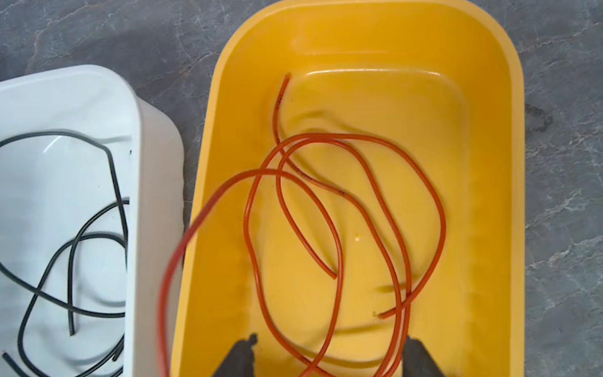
Note to self: check how much farther the spot at pixel (409, 80) is from the camera than the spot at pixel (371, 24). Report lengths in cm.
3.1 cm
Of the two, the spot at pixel (367, 130) and the spot at pixel (500, 305), which one is farther back?
The spot at pixel (367, 130)
Of the spot at pixel (145, 283) and the spot at pixel (118, 308), which lies nearer to the camera?
The spot at pixel (145, 283)
